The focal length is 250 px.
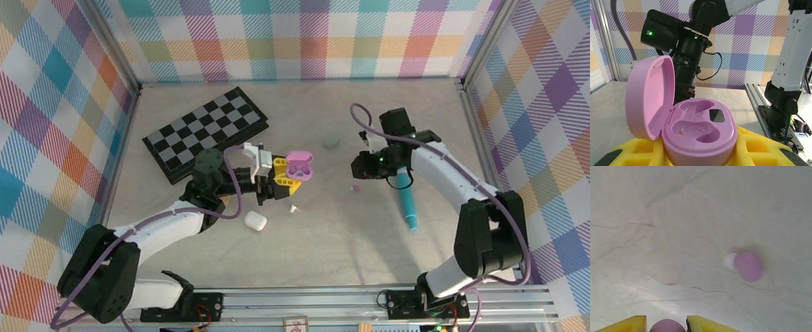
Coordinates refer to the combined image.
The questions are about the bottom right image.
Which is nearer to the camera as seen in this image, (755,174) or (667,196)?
(755,174)

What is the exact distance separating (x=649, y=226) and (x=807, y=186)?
0.123 metres

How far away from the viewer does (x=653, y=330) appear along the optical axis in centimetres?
8.8

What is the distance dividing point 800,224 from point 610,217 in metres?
0.160

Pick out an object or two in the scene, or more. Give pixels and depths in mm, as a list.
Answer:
- loose purple earbud (747, 265): 187 mm

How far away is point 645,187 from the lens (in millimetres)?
207

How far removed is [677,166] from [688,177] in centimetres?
1.4

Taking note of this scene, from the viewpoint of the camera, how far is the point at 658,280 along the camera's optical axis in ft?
0.707

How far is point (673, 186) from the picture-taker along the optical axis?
0.654 ft

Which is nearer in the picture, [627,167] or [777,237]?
[777,237]

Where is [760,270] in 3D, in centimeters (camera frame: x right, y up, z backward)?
(4.2, -1.6, -18.7)

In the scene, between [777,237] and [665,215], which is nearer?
[777,237]

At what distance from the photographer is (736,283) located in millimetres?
195

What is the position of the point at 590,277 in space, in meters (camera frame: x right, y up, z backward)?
(-0.113, -0.029, -0.240)

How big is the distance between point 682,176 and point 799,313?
0.436 feet

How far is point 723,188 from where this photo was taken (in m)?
0.188

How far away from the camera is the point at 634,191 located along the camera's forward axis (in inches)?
8.31

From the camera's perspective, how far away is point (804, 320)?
18.4 centimetres
